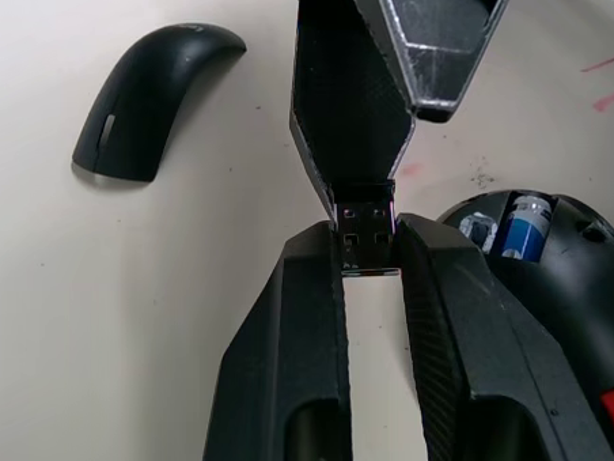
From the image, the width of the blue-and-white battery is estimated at 1.1 cm.
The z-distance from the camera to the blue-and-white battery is 16.7 cm.
